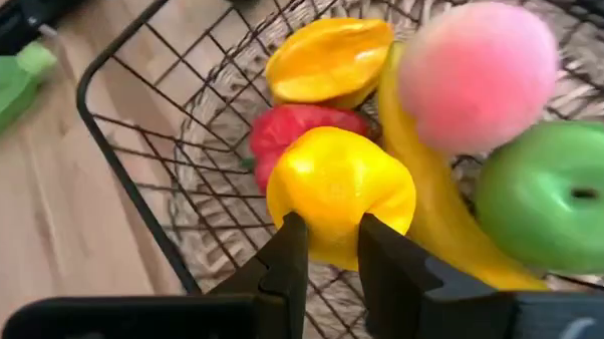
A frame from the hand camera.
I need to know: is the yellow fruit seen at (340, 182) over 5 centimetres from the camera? Yes
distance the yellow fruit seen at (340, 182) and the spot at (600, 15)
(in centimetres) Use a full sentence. The yellow fruit seen at (340, 182) and the spot at (600, 15) sit about 25.7 centimetres from each other.
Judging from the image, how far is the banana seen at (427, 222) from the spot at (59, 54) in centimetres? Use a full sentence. The distance from the banana seen at (427, 222) to the spot at (59, 54) is 46.9 centimetres.
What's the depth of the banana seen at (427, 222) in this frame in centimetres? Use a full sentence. Relative to the camera, the banana seen at (427, 222) sits at a depth of 15.9 centimetres.
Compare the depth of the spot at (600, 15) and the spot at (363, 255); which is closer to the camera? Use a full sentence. In this photo, of the spot at (600, 15) and the spot at (363, 255), the one closer to the camera is the spot at (363, 255).
